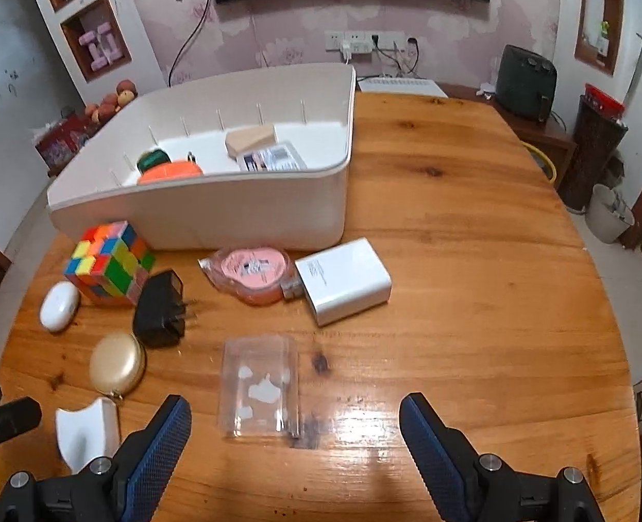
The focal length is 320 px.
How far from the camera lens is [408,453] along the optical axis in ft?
0.525

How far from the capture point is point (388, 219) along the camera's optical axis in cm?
27.9

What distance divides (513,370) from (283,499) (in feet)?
0.579

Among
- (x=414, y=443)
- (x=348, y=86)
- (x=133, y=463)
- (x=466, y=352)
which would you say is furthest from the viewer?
(x=348, y=86)

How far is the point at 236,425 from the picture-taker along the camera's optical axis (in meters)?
0.163

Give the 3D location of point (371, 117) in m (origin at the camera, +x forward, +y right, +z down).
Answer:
(0.407, 0.072, -0.200)

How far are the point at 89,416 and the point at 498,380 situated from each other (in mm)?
287

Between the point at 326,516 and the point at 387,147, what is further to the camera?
the point at 387,147

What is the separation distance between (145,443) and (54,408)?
224mm

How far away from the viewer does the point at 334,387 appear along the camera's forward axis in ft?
0.625

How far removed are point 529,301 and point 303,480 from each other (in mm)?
216

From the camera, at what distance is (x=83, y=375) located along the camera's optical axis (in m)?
0.202

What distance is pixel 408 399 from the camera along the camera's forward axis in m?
0.103

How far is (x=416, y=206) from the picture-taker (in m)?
0.288

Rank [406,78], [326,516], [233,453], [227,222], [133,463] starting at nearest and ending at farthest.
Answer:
[133,463], [326,516], [233,453], [227,222], [406,78]

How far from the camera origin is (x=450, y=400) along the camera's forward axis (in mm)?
178

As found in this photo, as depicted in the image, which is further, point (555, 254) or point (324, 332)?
point (555, 254)

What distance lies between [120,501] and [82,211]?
0.871 feet

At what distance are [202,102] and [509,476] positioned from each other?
0.472m

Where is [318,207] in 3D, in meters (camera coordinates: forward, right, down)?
(0.214, -0.002, -0.036)

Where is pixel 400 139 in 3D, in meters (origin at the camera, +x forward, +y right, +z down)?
(0.366, 0.099, -0.152)

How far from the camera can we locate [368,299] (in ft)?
0.697

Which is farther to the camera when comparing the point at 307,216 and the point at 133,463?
the point at 307,216
